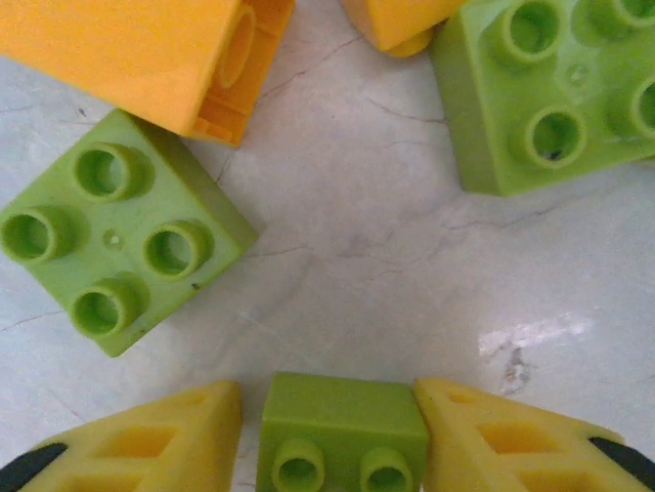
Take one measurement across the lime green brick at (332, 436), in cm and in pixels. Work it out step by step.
Actual size ≈ 3.1 cm
Edge pixels: (261, 431), (427, 445)
Apparent size = √((427 - 261)² + (445 - 431)²) = 167 px
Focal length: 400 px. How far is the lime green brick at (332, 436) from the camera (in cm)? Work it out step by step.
Distance = focal length × actual size / apparent size = 400 × 3.1 / 167 = 7.4 cm
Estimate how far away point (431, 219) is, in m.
0.086
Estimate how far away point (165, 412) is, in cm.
7.3
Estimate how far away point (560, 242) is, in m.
0.087
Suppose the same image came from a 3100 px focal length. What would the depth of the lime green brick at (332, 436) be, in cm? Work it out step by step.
Distance = focal length × actual size / apparent size = 3100 × 3.1 / 167 = 57.5 cm
